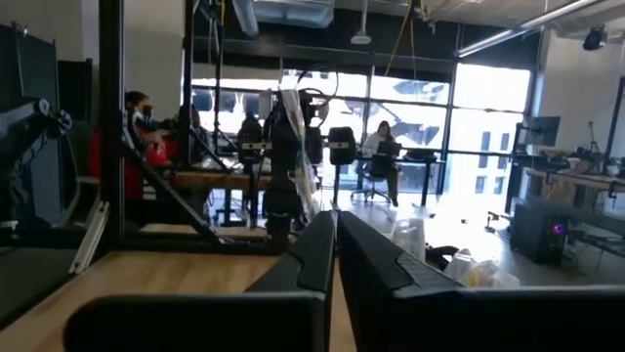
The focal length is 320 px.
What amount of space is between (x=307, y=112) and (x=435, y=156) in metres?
4.398

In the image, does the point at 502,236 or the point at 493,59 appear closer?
the point at 502,236

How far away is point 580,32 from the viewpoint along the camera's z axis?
4.371 metres

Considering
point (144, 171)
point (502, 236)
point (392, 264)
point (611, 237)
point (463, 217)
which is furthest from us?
point (463, 217)

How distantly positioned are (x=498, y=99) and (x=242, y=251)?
4.940 meters

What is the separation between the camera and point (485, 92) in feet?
14.885

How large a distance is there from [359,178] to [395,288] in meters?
4.402

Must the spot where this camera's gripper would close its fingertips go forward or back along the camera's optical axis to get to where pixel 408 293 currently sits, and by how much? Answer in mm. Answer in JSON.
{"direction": "back", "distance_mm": 52}

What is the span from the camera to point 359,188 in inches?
174.48

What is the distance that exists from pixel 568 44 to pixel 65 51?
6031 mm

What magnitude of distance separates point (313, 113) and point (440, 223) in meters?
3.670

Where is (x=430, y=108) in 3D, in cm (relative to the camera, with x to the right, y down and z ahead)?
(171.7, -92.3, 456.0)

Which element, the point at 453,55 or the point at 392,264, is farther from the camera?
the point at 453,55

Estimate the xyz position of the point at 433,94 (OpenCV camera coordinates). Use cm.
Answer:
(175.2, -111.6, 453.9)

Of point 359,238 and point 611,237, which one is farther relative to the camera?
point 611,237

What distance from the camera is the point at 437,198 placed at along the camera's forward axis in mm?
4653

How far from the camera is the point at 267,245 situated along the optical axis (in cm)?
70.8

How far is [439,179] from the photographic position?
4672 mm

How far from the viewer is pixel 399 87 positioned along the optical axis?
14.783ft

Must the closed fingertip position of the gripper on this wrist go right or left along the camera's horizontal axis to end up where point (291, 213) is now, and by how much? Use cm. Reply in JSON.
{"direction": "left", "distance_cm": 5.4}

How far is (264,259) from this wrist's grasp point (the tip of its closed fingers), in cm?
60.6

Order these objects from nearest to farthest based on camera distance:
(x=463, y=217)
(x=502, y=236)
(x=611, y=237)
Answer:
(x=611, y=237), (x=502, y=236), (x=463, y=217)

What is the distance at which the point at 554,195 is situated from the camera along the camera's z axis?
319.3 centimetres

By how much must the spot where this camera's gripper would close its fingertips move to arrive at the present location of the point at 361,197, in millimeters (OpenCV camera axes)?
(699, 324, 4320)

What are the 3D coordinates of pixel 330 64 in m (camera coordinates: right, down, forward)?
(0.265, -1.451, 4.264)

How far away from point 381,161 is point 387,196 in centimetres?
49.0

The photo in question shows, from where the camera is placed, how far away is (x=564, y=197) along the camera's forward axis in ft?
10.269
